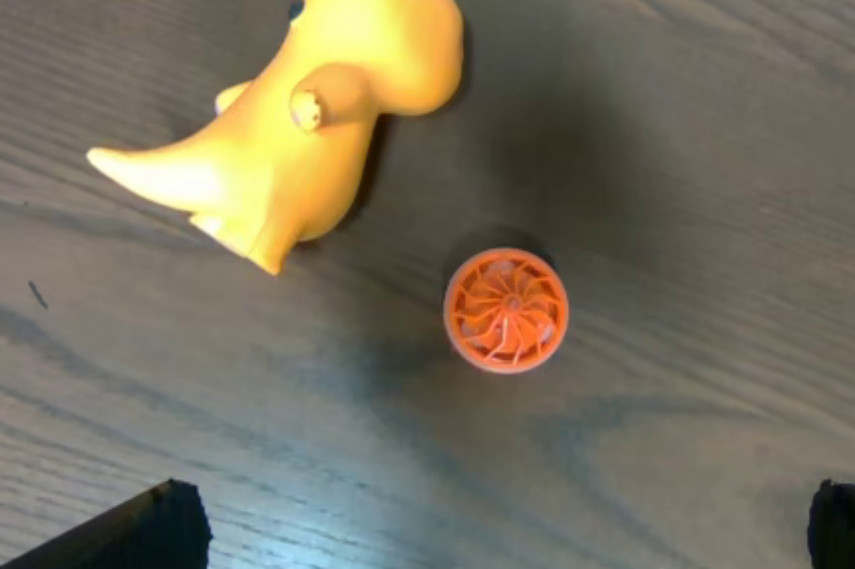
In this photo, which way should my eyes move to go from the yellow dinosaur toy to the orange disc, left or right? right
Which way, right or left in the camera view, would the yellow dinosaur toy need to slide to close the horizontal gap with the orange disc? right
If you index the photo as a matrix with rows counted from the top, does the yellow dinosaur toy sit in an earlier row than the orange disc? yes
